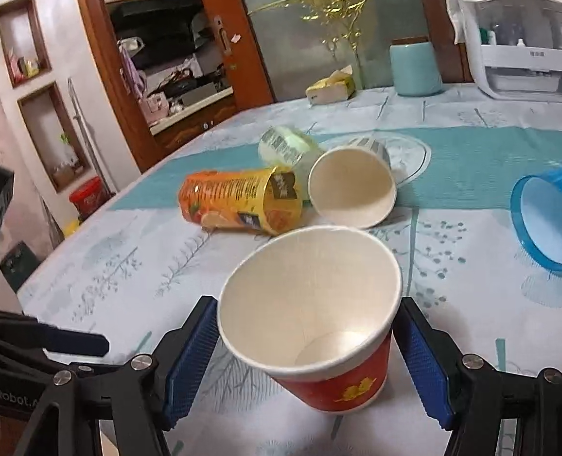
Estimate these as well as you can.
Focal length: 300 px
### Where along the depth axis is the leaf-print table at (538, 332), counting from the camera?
That's 11.7 centimetres.

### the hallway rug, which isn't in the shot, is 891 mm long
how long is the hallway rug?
891 mm

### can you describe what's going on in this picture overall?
a black gripper is reaching over a table covered in a white and teal leafy print, with a cup between its fingers. more cups and containers are scattered around the table. behind it there's a room with wood-framed openings and some shelves.

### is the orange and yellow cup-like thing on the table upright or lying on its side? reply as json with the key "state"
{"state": "lying on its side"}

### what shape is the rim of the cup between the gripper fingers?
round

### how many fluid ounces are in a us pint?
16 fluid ounces

